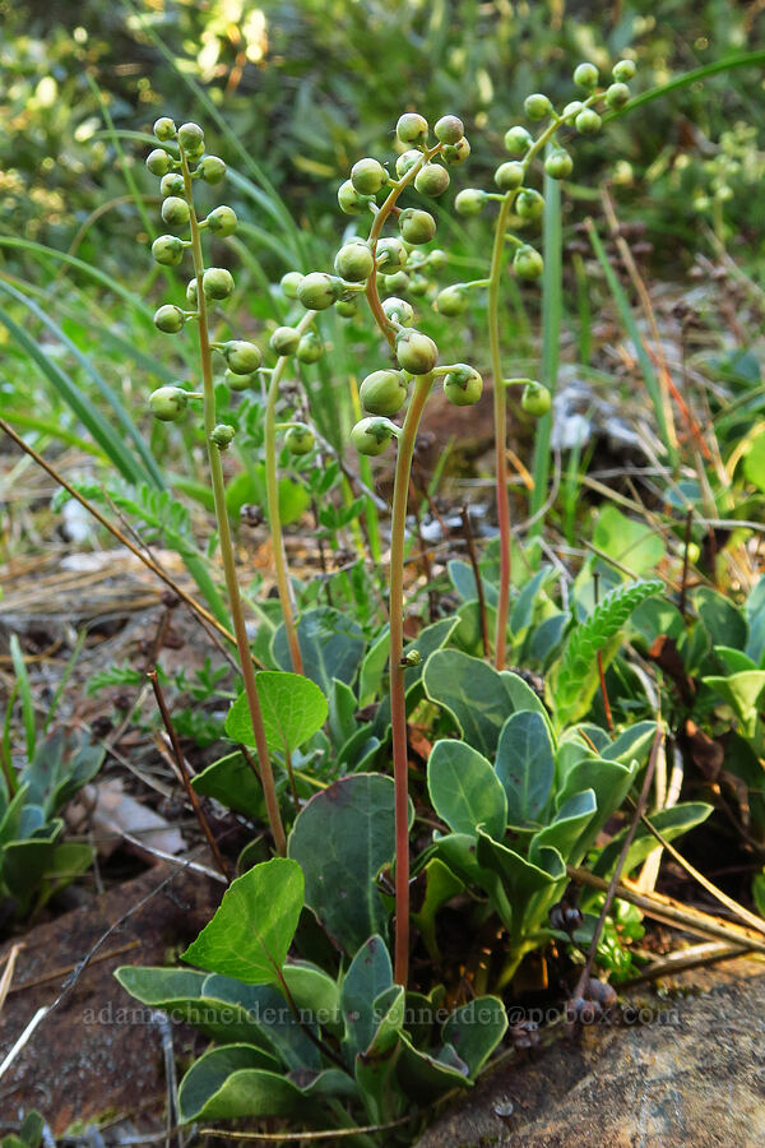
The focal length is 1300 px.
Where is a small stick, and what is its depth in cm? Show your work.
Pixel: (185, 772)
Opposite edges: (149, 670), (226, 879)
Size in pixels = sqrt((226 - 149)**2 + (879 - 670)**2) = 223 px
True size ~ 6.5 cm
Depth = focal length * true size / size in pixels = 1300 * 6.5 / 223 = 37.9 cm
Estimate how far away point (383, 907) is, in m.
0.382
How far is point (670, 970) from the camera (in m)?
0.384
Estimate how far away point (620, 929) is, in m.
0.391
